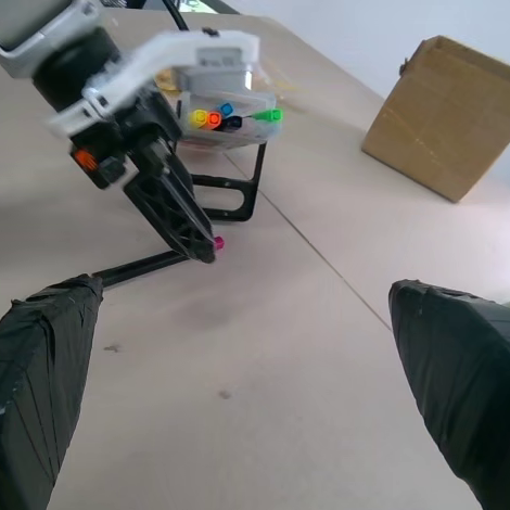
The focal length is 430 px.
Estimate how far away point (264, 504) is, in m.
0.200
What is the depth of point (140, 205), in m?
0.236
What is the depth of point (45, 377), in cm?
6.8
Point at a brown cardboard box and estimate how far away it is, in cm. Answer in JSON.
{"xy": [456, 114], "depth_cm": 44.2}
